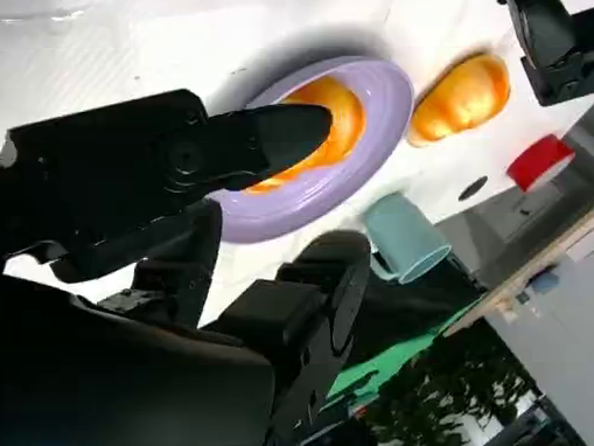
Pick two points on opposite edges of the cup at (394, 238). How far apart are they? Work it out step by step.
True size ≈ 11.0 cm
Opposite edges: (368, 209), (425, 272)
Size in pixels = √((425 - 368)² + (272 - 209)²) = 85 px
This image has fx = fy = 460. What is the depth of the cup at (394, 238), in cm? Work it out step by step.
Depth = focal length × true size / size in pixels = 460 × 11.0 / 85 = 59.5 cm
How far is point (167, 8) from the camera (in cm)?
22.3
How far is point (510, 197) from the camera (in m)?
1.922
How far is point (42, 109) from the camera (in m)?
0.230
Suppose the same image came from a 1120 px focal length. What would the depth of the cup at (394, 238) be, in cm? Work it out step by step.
Depth = focal length × true size / size in pixels = 1120 × 11.0 / 85 = 144.9 cm
